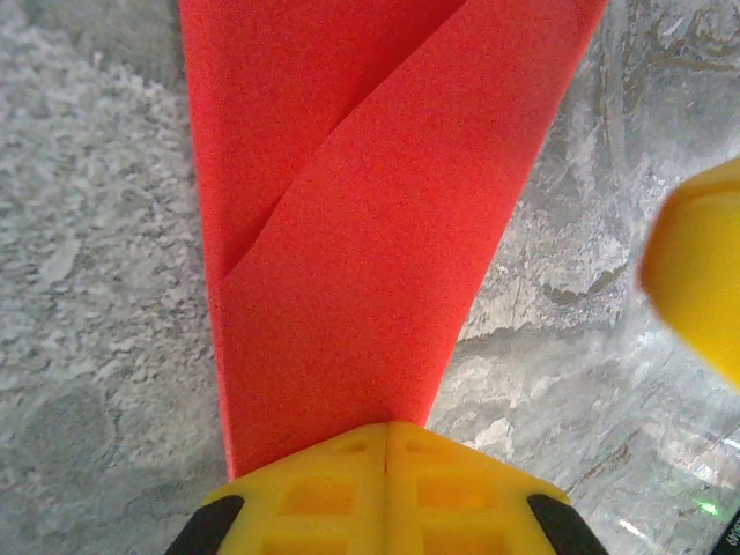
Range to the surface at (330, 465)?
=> 7.2 centimetres.
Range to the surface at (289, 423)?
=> 7.6 centimetres.
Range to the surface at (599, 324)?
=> 13.5 centimetres.
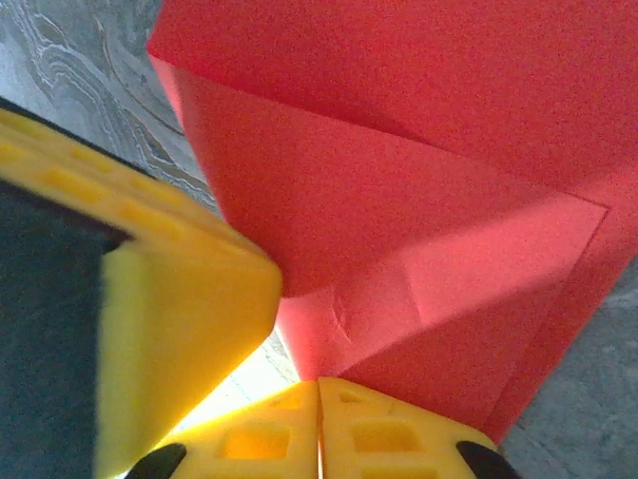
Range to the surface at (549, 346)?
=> 6.6 centimetres.
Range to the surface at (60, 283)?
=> 4.7 centimetres.
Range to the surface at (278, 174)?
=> 8.4 centimetres.
